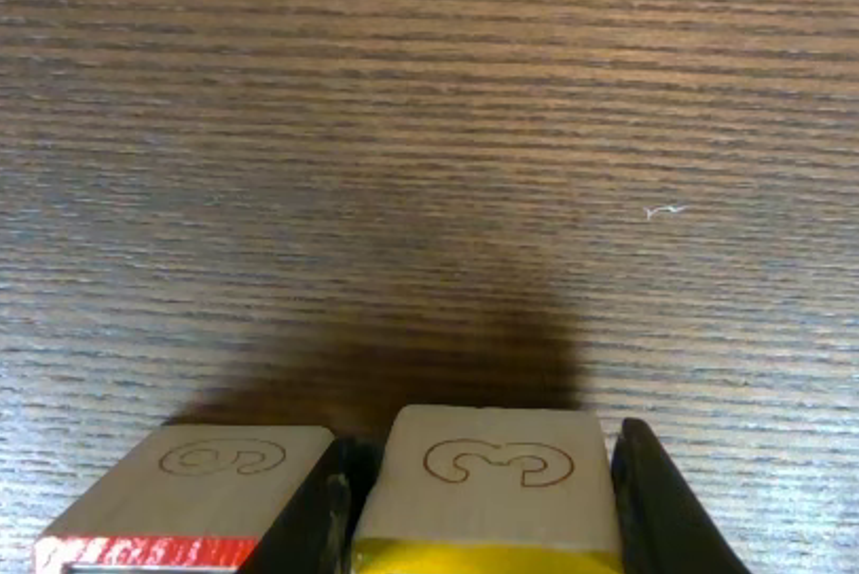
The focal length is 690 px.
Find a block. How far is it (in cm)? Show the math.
Location: (489, 526)
Edges: (364, 509), (614, 509)
Span in pixels = 614 - 364 = 250 px
Physical span ≈ 2.8 cm
Depth = focal length * physical span / span in pixels = 690 * 2.8 / 250 = 7.7 cm
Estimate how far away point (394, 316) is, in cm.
10.7
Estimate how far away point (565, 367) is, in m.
0.108
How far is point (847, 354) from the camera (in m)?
0.105
